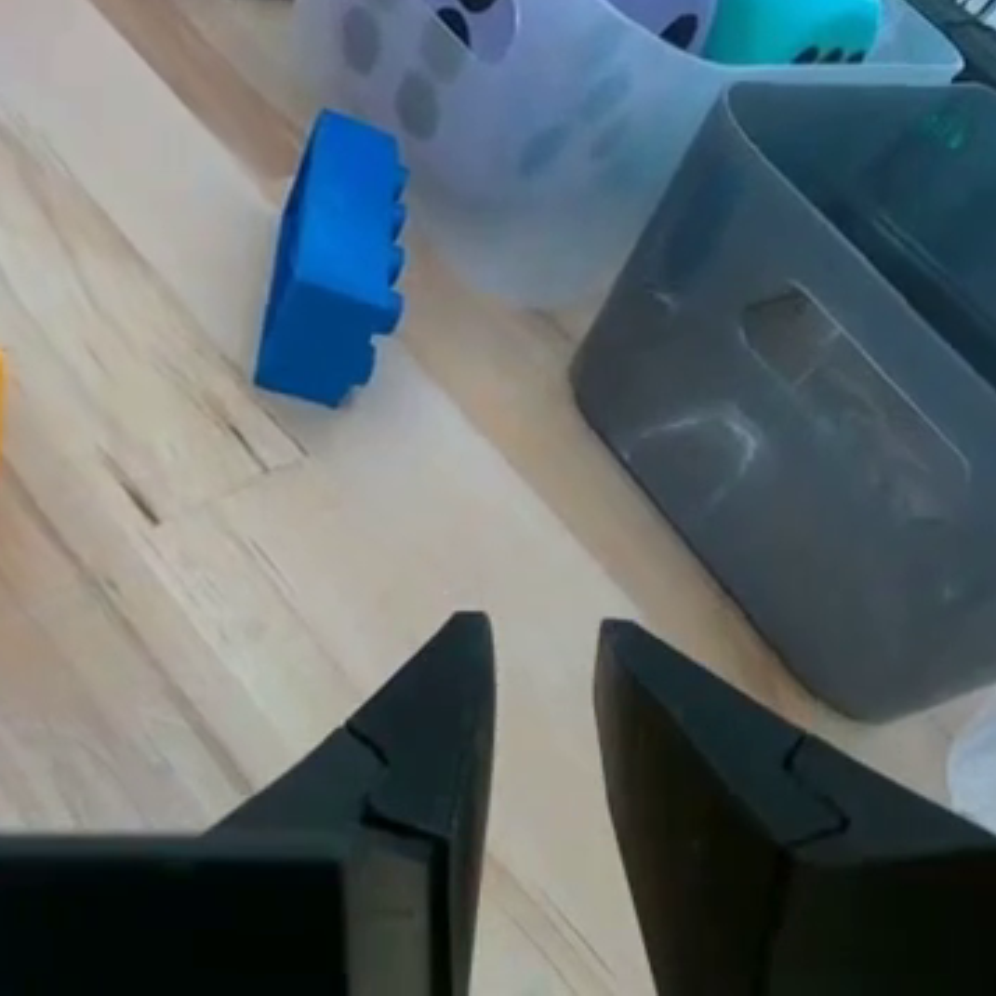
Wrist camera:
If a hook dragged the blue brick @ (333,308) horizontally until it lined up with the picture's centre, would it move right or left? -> right
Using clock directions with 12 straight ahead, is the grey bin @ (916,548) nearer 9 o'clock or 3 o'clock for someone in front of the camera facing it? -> 9 o'clock
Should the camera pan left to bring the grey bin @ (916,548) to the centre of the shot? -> no
